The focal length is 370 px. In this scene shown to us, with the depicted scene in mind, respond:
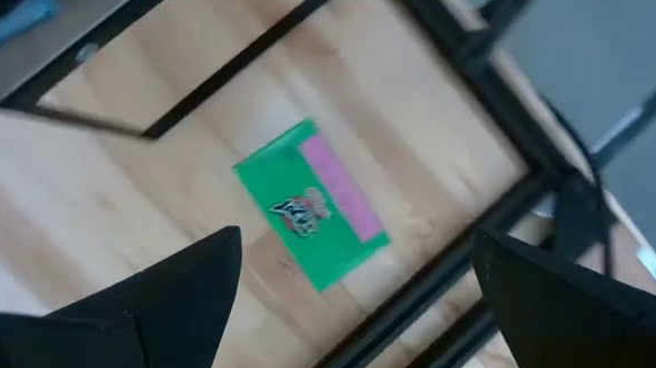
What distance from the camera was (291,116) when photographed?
11.34 inches

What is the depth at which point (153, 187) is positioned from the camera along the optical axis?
10.90 inches

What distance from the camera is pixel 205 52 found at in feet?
0.910

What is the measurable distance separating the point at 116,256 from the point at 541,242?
35.0cm

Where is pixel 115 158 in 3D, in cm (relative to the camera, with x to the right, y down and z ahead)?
(-16.1, -2.0, 27.2)

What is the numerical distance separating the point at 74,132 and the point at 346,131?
206 mm

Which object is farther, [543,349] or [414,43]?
[414,43]

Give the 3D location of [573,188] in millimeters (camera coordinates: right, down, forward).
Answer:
(198, 4, 293)

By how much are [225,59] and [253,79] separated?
0.084 ft

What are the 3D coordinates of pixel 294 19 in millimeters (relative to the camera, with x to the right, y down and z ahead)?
(-26, -130, 284)

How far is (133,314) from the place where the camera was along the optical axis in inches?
2.25

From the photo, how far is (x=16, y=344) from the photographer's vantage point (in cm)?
3.7

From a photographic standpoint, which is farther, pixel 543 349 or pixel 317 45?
pixel 317 45

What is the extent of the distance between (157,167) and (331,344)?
200 mm

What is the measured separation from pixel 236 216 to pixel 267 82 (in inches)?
4.27

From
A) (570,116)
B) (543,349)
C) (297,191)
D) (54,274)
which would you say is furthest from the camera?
(570,116)

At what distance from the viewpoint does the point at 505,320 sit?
90 mm

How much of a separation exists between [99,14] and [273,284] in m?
0.220

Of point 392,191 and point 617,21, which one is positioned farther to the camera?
point 617,21

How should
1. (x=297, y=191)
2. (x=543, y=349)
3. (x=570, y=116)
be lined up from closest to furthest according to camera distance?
(x=543, y=349), (x=297, y=191), (x=570, y=116)

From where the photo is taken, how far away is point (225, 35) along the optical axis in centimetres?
27.9

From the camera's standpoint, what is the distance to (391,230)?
0.993 feet

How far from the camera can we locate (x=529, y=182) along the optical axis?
0.298 m
